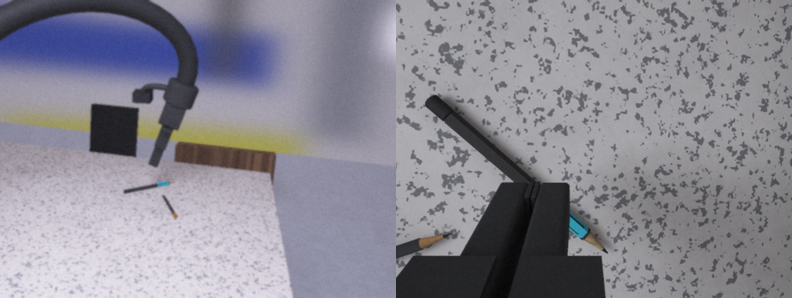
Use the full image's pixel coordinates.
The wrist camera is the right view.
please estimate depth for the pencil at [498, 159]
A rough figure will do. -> That's 18 cm.
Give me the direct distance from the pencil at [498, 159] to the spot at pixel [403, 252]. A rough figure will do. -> The distance is about 8 cm.
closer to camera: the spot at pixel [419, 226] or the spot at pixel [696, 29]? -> the spot at pixel [419, 226]
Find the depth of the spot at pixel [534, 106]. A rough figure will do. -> It's 19 cm away.
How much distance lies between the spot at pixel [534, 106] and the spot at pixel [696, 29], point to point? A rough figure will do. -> approx 13 cm
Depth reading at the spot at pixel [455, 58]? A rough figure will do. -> 18 cm, roughly.
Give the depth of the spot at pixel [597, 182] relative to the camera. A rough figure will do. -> Its depth is about 20 cm.
